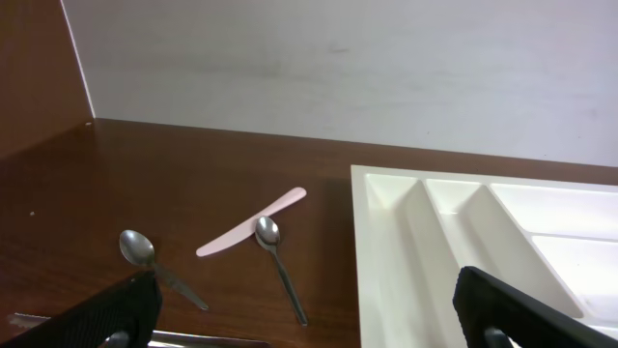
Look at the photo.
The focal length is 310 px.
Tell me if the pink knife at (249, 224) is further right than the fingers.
nope

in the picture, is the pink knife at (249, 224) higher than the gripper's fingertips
yep

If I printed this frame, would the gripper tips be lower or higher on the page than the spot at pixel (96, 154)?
lower

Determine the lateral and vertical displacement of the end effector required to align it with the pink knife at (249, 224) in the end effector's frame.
left 7.4 centimeters and down 15.0 centimeters

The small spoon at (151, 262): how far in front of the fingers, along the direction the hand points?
17.9 centimeters

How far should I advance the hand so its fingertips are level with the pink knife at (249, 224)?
24.5 centimeters

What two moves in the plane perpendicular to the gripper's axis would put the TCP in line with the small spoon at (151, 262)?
left 16.5 centimeters and down 15.2 centimeters

